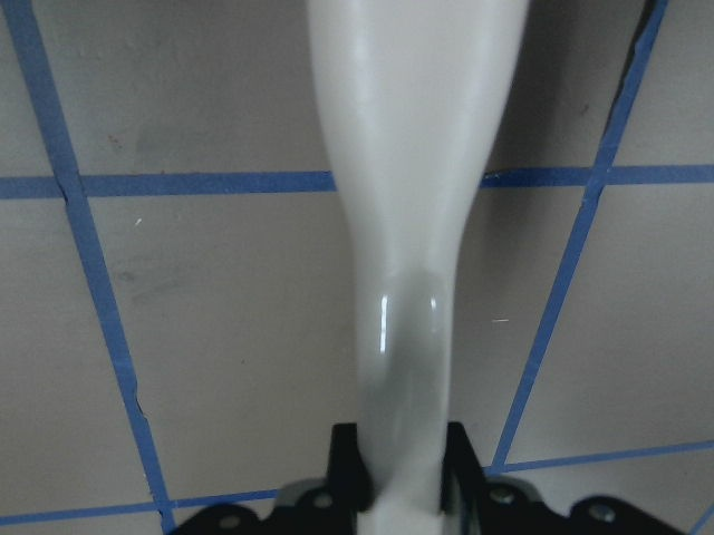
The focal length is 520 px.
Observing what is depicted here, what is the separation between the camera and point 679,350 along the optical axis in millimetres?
341

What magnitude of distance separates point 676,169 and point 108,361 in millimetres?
306

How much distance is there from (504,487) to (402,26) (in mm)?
100

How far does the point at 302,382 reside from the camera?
303mm

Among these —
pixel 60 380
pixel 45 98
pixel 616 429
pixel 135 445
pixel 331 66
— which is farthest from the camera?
pixel 616 429

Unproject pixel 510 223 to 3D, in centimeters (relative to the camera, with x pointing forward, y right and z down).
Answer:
(25.9, 7.4, -2.0)

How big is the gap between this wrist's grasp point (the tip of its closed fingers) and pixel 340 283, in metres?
0.119

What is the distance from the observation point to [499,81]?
11.4 cm

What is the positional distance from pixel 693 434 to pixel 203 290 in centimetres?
39.2

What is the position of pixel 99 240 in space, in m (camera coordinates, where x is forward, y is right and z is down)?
(0.230, -0.118, -0.011)

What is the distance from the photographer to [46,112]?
0.196 metres

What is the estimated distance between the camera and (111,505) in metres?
0.341

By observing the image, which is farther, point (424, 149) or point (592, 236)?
point (592, 236)

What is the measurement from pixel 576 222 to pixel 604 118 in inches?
2.16

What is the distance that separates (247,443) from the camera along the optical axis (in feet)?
1.069

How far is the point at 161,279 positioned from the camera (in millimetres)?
246

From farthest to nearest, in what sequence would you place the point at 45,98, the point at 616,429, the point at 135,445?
1. the point at 616,429
2. the point at 135,445
3. the point at 45,98

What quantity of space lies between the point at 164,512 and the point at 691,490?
45.0cm

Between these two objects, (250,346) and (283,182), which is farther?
(250,346)

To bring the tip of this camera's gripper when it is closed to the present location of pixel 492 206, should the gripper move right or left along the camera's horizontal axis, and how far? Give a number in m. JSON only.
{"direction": "right", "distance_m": 0.052}

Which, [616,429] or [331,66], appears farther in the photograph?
[616,429]

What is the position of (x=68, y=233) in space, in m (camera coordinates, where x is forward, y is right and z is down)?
(0.226, -0.129, -0.013)

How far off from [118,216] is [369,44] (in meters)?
0.166

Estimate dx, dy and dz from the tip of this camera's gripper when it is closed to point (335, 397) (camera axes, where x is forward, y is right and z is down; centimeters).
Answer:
(15.5, -2.8, 2.1)

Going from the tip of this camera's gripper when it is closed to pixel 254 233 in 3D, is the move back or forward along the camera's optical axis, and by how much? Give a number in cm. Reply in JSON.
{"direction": "forward", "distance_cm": 8.0}

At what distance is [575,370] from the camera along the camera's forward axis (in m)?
0.336

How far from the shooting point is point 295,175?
22.7cm
